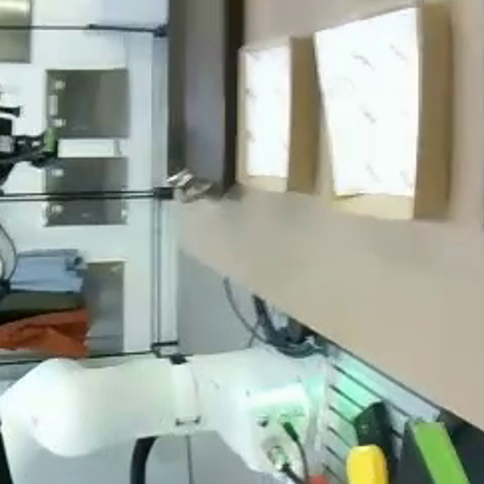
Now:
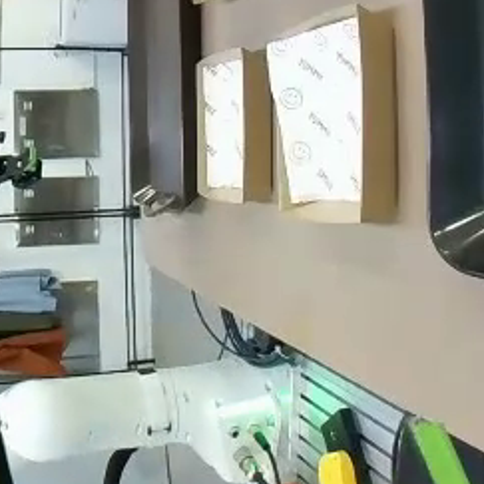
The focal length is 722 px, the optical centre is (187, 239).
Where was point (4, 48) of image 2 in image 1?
[36, 27]
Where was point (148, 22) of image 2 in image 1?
[188, 5]
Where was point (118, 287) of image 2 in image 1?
[145, 268]
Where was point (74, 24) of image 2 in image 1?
[107, 4]
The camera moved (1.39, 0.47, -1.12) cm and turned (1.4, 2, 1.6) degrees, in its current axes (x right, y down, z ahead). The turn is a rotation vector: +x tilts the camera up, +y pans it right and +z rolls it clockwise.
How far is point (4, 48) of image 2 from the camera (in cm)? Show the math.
Same point in image 1: (36, 27)
Lens distortion: too large to triangulate
Estimated depth ≈ 417.6 cm
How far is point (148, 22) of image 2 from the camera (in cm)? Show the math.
Same point in image 1: (188, 5)
Lens distortion: too large to triangulate
Estimated depth ≈ 103.3 cm
